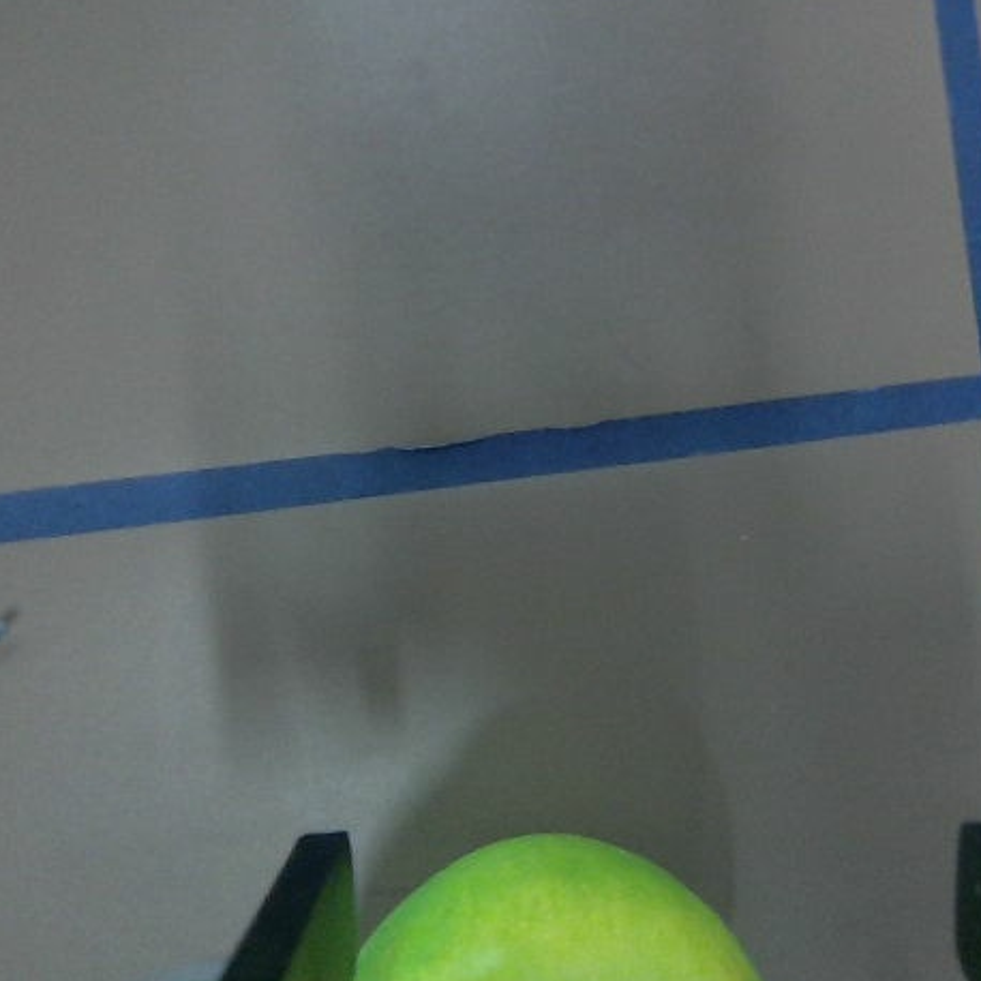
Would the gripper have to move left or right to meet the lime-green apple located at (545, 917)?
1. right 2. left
2. left
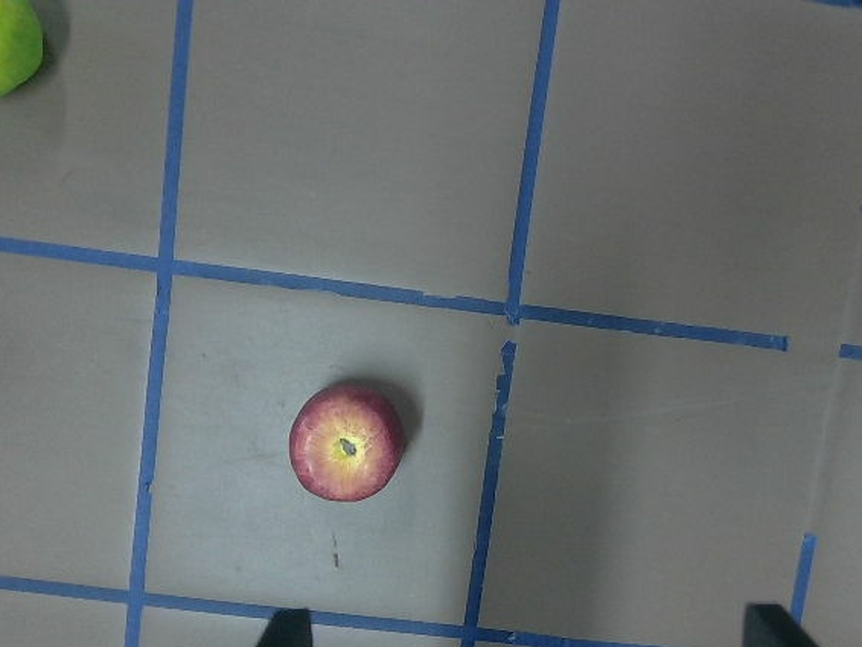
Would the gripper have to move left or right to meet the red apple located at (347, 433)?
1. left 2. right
1. left
